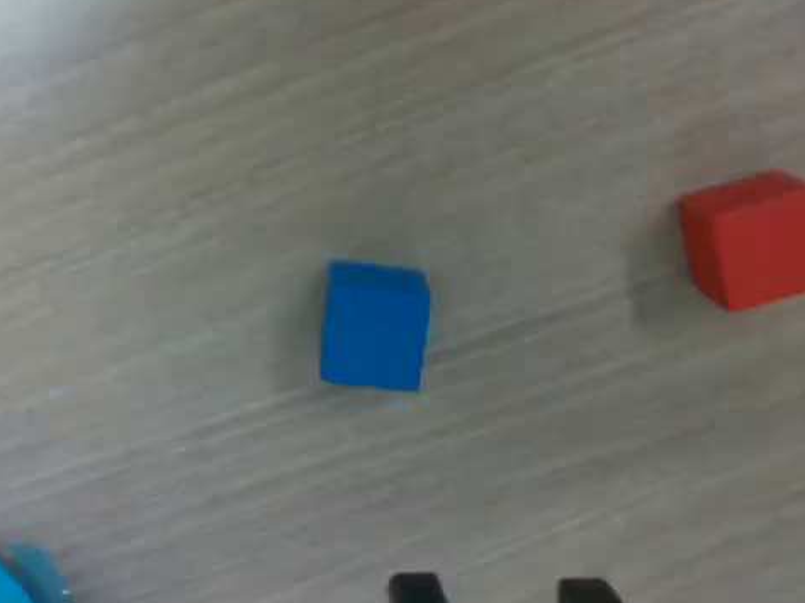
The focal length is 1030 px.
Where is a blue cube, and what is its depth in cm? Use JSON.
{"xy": [379, 303], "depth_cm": 25.6}
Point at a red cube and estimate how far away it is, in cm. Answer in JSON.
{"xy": [753, 230], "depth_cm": 24.7}
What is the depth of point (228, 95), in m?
0.265
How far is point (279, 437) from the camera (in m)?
0.290
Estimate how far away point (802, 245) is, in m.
0.248
